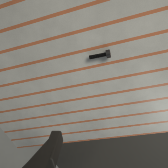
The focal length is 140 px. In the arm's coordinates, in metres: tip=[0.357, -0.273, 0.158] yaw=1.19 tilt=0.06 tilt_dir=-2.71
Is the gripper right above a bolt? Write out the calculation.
Bolt: pixel (101, 55)
Where the gripper would land: (114, 71)
Error right in the image ≈ -0.020 m
Error up in the image ≈ 0.028 m
Image right, in the arm's axes = (cos(yaw), sin(yaw)) = (cos(1.19), sin(1.19)) = (0.372, 0.928)
Image up, in the arm's axes = (-sin(yaw), cos(yaw)) = (-0.928, 0.372)
Move = error right × image right + error up × image up = -0.020 × (0.372, 0.928) + 0.028 × (-0.928, 0.372) = (-0.033, -0.008) m
New position = tip + move = (0.357, -0.273) + (-0.033, -0.008) = (0.324, -0.281) m
Length of the move = √((-0.033)² + (-0.008)²) = 0.034 m
Lined up (within 0.02 m)? 0.034 ≥ 0.02, so no
